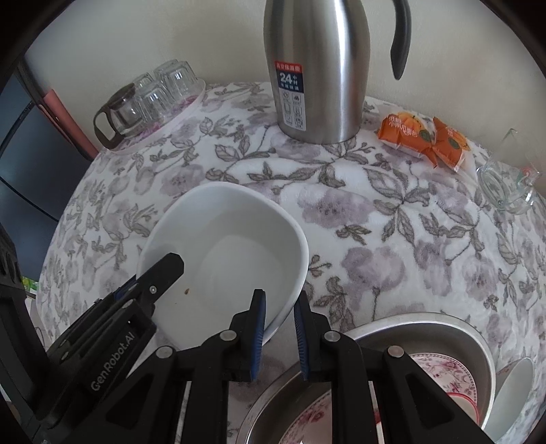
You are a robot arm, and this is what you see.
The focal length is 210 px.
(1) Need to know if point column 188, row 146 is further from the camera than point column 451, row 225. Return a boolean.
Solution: true
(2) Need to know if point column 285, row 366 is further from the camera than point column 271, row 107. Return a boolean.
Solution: false
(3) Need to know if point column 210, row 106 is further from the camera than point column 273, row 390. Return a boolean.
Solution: true
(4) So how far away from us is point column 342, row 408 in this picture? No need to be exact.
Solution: 43 millimeters
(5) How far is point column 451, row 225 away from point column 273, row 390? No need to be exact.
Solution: 259 millimeters
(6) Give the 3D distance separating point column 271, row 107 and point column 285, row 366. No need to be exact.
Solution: 371 millimeters
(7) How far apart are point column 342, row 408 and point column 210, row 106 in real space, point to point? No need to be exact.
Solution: 459 millimeters
